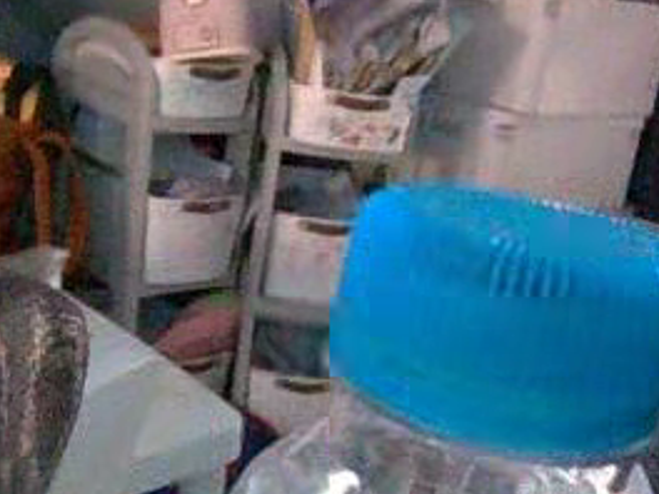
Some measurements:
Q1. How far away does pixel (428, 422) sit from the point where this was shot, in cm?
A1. 8.5 cm

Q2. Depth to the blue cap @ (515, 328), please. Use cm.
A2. 8.0 cm

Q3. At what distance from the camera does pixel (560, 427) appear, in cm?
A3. 8.3 cm

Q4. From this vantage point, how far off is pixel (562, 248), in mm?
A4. 81 mm

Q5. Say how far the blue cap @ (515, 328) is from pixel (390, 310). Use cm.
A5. 1.1 cm

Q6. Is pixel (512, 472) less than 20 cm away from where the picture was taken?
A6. Yep

